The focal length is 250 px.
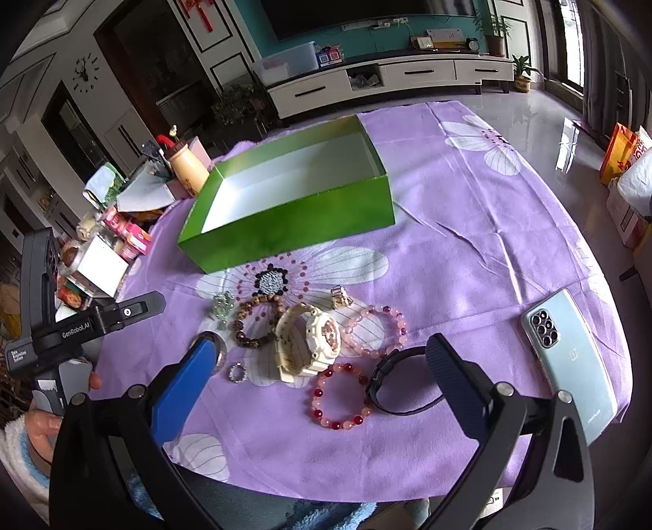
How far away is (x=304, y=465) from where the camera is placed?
16.4cm

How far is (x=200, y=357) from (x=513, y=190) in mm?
386

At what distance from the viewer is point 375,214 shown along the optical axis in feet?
0.90

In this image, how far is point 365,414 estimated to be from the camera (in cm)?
18.0

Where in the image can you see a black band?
(401, 381)

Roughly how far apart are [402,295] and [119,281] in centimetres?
61.3

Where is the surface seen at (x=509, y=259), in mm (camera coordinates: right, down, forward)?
(201, -7, 214)

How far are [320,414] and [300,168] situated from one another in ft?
1.30

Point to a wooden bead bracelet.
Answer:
(257,322)

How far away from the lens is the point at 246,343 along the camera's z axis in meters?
0.25

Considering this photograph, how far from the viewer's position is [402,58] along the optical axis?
1.27m

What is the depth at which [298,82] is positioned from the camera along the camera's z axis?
4.813ft

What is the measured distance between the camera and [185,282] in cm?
35.5

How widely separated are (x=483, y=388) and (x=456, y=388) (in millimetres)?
15

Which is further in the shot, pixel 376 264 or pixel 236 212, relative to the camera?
pixel 236 212

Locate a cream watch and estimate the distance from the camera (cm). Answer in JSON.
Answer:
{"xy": [310, 343], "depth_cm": 19.9}

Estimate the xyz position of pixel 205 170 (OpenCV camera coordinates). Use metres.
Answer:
(-0.280, -0.229, 0.525)

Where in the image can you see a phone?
(571, 355)

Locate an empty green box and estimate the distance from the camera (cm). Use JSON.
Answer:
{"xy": [294, 232], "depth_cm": 29.4}

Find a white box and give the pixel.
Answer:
(102, 265)

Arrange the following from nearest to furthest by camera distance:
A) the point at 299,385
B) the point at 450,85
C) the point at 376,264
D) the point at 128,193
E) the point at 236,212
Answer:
the point at 299,385, the point at 376,264, the point at 236,212, the point at 128,193, the point at 450,85

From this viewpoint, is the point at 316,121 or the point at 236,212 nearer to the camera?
the point at 236,212

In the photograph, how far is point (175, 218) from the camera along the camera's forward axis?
0.51m
